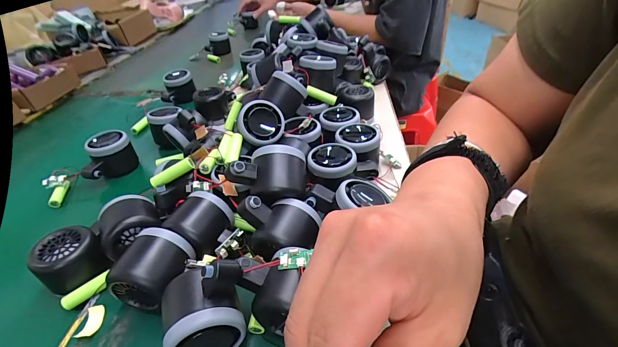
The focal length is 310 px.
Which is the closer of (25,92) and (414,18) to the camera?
(25,92)

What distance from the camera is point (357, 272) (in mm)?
99

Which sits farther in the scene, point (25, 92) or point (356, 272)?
point (25, 92)

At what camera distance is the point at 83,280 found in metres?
0.30

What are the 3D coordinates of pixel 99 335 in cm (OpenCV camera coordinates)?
(-18.3, 14.2, 26.9)

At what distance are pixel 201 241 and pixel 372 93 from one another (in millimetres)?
355

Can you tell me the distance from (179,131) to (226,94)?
0.494 ft

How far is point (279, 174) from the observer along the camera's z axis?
301 mm

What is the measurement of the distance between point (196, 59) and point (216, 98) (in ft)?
1.43

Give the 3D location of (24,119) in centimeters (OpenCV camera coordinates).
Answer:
(-58.6, -11.2, 63.2)

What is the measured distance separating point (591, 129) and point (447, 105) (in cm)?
189.4

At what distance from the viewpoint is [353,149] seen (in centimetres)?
38.0

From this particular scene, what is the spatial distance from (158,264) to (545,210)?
0.929 ft

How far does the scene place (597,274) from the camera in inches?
5.97

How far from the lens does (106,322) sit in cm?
27.8

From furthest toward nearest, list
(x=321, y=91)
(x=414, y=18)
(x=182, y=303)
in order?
(x=414, y=18) → (x=321, y=91) → (x=182, y=303)

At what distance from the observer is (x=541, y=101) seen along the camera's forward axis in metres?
0.23

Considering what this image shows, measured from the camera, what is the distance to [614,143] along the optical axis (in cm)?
15.5

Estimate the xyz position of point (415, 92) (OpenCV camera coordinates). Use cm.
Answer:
(36.3, -27.6, 104.3)

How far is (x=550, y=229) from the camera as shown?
178 mm

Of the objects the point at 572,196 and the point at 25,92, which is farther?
the point at 25,92

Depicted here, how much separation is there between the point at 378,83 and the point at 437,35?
1.434ft

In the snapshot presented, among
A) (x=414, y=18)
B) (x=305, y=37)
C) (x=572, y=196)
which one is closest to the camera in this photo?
(x=572, y=196)
